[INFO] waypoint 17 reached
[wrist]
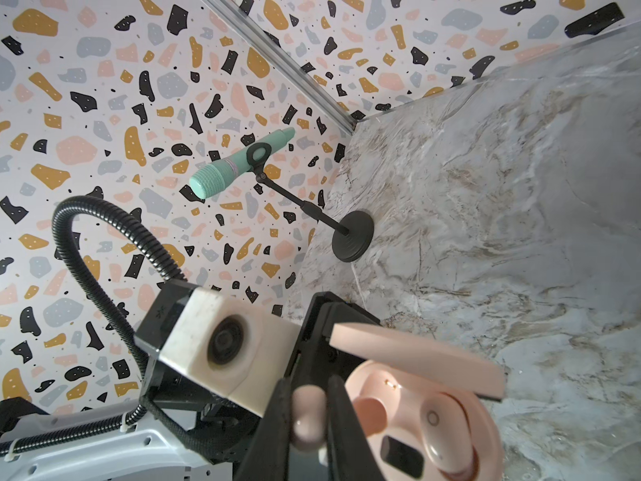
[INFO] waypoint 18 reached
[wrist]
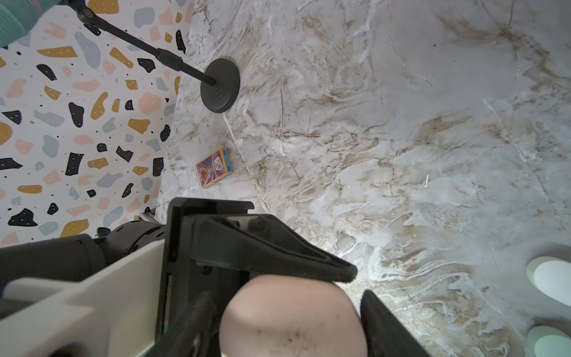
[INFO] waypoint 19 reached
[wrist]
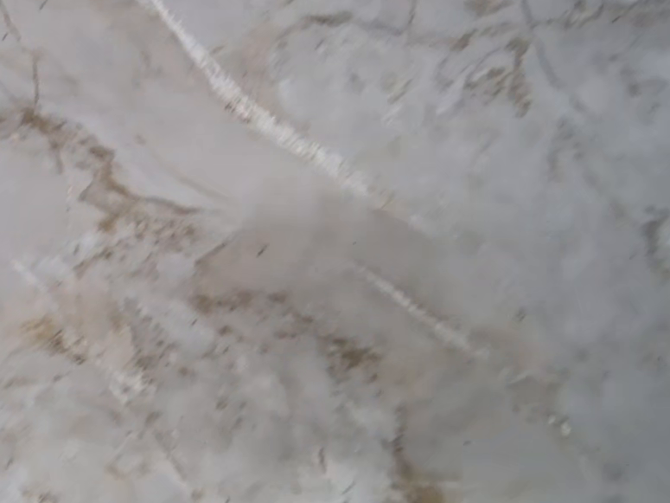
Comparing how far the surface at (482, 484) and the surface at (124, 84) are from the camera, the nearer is the surface at (482, 484).
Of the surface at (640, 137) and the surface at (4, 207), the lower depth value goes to the surface at (4, 207).
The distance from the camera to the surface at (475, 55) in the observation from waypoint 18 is twenty-nine centimetres.
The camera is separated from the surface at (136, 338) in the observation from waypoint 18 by ten centimetres.
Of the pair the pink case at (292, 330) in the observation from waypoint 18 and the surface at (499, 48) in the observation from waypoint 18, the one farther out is the surface at (499, 48) in the observation from waypoint 18.
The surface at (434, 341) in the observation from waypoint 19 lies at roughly twenty-seven centimetres from the camera.
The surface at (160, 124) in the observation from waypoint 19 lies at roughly thirty centimetres from the camera.
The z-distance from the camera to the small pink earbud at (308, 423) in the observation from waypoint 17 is eight centimetres.
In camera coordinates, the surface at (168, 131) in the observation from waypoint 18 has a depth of sixty-seven centimetres.
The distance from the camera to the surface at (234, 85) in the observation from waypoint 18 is forty-eight centimetres.
